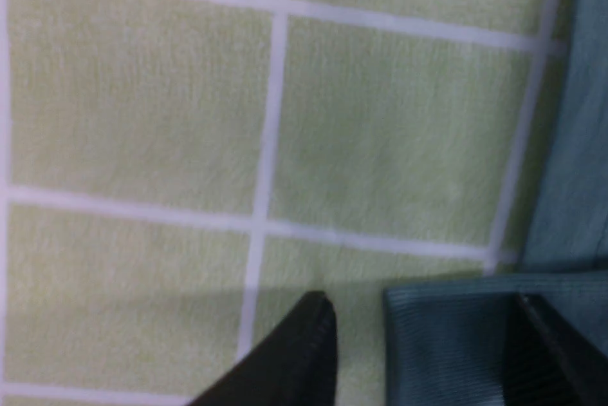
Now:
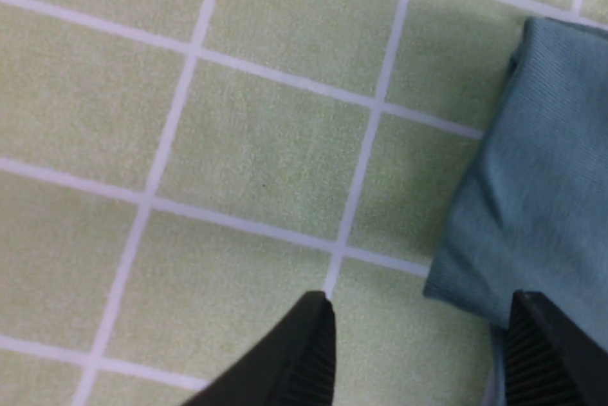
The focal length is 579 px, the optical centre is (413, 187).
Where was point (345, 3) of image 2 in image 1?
out of view
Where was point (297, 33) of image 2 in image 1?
out of view
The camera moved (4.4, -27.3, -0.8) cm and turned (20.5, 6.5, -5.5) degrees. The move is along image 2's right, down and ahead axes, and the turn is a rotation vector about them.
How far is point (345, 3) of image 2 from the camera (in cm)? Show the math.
Match in image 1: out of view, so can't triangulate
Depth by eye ≈ 15.6 cm
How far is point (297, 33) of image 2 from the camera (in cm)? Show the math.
Match in image 1: out of view, so can't triangulate
Depth by eye ≈ 15.2 cm
